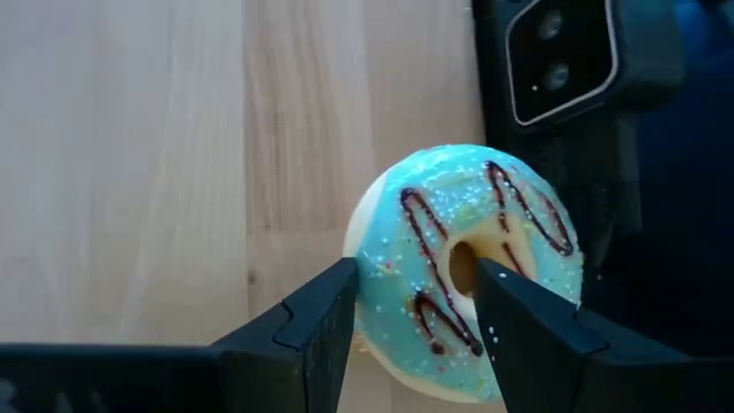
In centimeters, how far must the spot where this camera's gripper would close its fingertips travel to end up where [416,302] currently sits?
1.6

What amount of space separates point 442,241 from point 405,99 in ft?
0.22

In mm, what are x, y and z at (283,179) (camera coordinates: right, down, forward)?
(-30, -11, 128)

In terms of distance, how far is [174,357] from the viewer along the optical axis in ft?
0.11

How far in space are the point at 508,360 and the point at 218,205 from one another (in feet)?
0.32

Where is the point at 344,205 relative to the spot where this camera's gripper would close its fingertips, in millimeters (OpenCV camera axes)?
(-19, -21, 22)

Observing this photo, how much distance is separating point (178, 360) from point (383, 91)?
12.4cm

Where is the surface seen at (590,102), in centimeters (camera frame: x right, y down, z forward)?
(6.5, -3.2, 10.9)

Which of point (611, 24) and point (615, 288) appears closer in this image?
point (611, 24)

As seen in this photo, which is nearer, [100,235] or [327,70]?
[100,235]

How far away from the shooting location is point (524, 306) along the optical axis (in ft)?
0.24

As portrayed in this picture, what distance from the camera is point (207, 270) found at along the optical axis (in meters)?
0.12

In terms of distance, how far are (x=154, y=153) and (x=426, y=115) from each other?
96 mm

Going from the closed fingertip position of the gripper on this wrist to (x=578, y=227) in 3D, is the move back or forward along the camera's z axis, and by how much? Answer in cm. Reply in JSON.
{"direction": "forward", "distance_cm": 2.1}

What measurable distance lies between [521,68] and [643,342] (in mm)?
98

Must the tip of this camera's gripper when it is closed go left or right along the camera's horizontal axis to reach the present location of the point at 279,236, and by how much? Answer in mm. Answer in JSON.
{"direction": "left", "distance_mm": 41}

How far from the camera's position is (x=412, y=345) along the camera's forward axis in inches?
3.72

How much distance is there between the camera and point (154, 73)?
0.400 ft

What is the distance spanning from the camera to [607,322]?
0.219ft

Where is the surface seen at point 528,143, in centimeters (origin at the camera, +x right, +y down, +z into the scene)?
(5.8, -2.5, 13.6)

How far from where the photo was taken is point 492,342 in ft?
0.27

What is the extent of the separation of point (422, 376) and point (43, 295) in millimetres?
111

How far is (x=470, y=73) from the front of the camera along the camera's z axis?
15.1 centimetres

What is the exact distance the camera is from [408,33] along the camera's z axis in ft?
0.48
